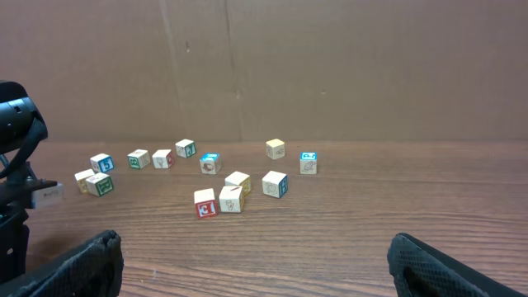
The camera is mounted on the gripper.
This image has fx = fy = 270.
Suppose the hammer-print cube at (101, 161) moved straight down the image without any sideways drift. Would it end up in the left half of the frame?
yes

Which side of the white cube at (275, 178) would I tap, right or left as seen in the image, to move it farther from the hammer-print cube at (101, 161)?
left

